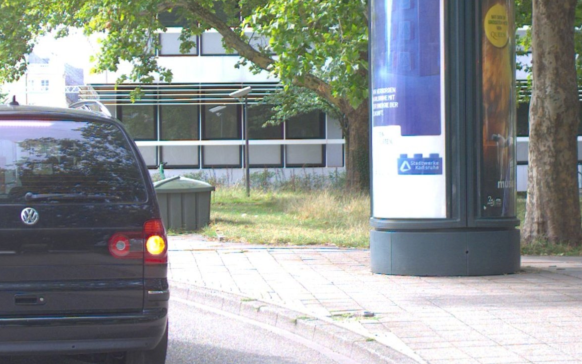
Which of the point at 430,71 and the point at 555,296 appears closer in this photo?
the point at 555,296

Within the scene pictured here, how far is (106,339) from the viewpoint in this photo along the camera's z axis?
29.7ft

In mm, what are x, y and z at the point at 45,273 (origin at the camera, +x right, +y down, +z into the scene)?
(-1287, 478, 8924)

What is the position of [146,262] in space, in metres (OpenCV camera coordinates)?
(-0.77, 0.42, 9.10)

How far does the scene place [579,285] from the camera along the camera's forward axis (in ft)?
52.2

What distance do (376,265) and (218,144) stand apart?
125ft

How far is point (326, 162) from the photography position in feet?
188

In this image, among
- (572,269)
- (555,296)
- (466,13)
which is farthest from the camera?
(572,269)

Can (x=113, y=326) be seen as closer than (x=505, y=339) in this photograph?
Yes

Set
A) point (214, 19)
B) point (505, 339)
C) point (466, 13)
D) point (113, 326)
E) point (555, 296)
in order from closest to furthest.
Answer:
point (113, 326) → point (505, 339) → point (555, 296) → point (466, 13) → point (214, 19)

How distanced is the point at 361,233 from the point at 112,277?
15.8m

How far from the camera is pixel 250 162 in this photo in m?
56.9

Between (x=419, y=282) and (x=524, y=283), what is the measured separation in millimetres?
1025

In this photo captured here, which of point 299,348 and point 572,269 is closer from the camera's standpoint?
point 299,348

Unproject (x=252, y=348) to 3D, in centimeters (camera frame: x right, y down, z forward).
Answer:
(-28, 122, 1260)

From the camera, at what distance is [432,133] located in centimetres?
1700

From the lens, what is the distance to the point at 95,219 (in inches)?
357

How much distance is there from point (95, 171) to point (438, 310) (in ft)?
17.6

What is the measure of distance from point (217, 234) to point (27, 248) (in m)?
16.3

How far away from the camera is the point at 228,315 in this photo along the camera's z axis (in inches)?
584

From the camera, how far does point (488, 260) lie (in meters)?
17.0

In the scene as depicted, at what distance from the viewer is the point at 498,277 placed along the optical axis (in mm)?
16942

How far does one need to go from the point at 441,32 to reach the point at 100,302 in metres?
8.58
